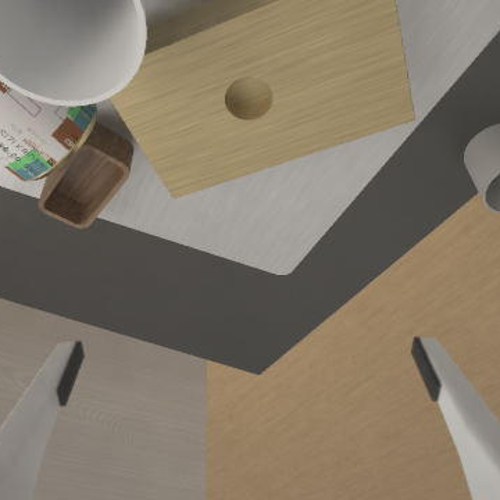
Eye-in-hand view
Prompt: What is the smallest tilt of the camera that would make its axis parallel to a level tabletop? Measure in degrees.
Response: 44

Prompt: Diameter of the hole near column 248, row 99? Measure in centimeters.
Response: 3

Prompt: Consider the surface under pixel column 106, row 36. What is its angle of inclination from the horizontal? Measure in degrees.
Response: 83

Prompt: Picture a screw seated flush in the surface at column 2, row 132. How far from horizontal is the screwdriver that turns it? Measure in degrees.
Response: 87

